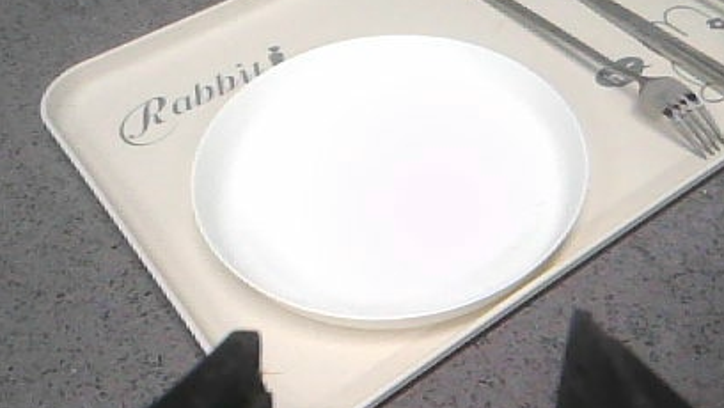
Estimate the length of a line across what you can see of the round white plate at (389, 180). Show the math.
True span ≈ 17.9 cm
Edge pixels: (194, 180), (586, 180)
Span in the image = 586 - 194 = 392 px
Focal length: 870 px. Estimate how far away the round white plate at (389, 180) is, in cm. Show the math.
Depth = focal length × true span / span in the image = 870 × 17.9 / 392 = 39.7 cm
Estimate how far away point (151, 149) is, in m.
0.440
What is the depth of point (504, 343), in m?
0.355
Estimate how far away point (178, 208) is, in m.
0.412
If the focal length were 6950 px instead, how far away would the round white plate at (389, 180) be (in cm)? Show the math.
Depth = focal length × true span / span in the image = 6950 × 17.9 / 392 = 317.4 cm
